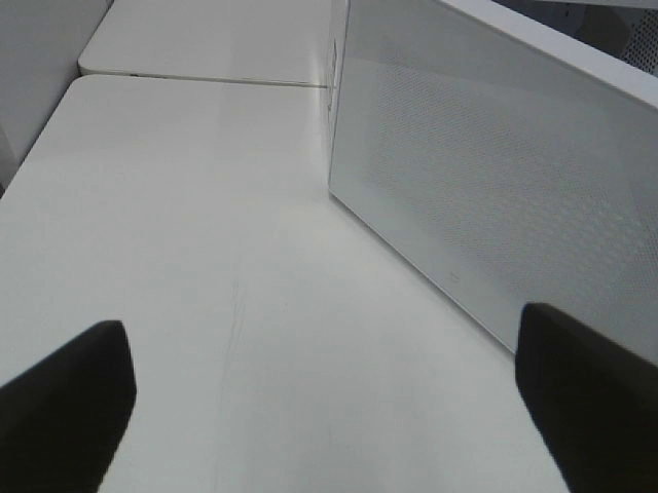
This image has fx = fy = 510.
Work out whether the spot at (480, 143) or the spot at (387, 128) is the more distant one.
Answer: The spot at (387, 128).
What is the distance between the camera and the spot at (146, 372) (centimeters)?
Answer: 40.9 centimetres.
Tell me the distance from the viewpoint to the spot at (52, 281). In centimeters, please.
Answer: 46.4 centimetres.
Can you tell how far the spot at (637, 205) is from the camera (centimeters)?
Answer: 29.9 centimetres.
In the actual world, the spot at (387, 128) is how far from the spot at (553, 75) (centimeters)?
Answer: 16.3 centimetres.
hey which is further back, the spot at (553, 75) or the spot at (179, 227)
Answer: The spot at (179, 227).
